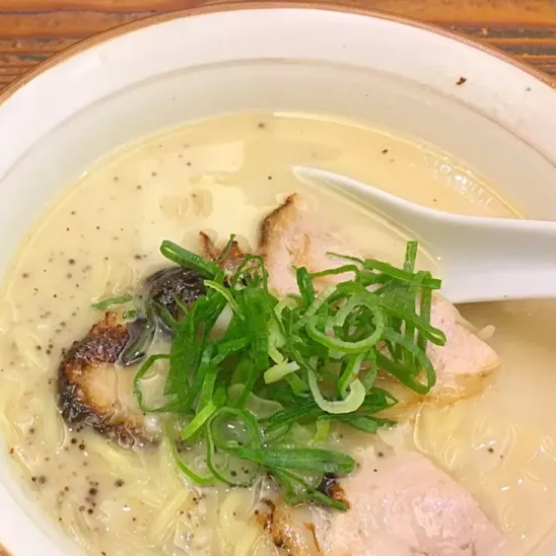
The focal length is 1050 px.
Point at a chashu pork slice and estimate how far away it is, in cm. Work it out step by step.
Position in the image: (391, 538)
Edges: (263, 526), (500, 546)
Span in the image = sqrt((500 - 263)**2 + (546 - 526)**2) = 238 px
True span ~ 6.0 cm
Distance = focal length * true span / span in the image = 1050 * 6.0 / 238 = 26.5 cm
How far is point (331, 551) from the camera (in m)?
0.26
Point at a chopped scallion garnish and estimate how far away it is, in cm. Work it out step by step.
Position in the image: (289, 366)
Edges: (149, 412), (438, 287)
Span in the image = sqrt((438 - 149)**2 + (412 - 287)**2) = 315 px
True span ~ 8.0 cm
Distance = focal length * true span / span in the image = 1050 * 8.0 / 315 = 26.7 cm
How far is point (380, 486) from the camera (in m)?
0.27
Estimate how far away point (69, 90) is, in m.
0.29
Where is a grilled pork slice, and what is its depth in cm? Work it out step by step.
Position in the image: (313, 254)
Edges: (264, 219), (485, 375)
Span in the image = sqrt((485 - 264)**2 + (375 - 219)**2) = 271 px
True span ~ 7.5 cm
Distance = focal length * true span / span in the image = 1050 * 7.5 / 271 = 29.1 cm
